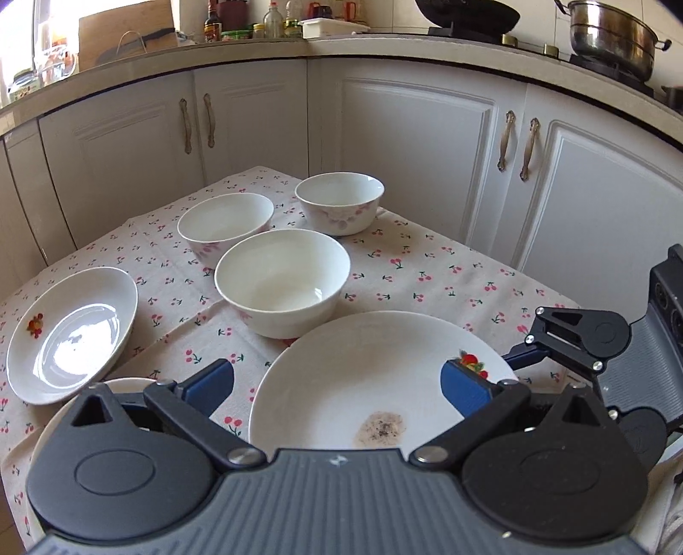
What distance is the spot at (472,279) from the camera at?
A: 22.5 centimeters B: 10.7 centimeters C: 15.5 centimeters D: 32.6 centimeters
-> D
What distance is the spot at (375,304) from the camera at?
A: 29.9 centimeters B: 104.0 centimeters C: 194.1 centimeters D: 55.8 centimeters
-> A
What distance is the spot at (446,408) from the camera at?
A: 20.8 centimeters B: 33.6 centimeters C: 12.9 centimeters
-> A
What distance is the spot at (282,372) from the camera at?
A: 3.6 centimeters B: 6.5 centimeters C: 11.6 centimeters D: 20.7 centimeters
-> D
What distance is the spot at (468,426) from the camera at?
A: 4.5 centimeters B: 1.8 centimeters C: 7.0 centimeters D: 2.9 centimeters
-> C
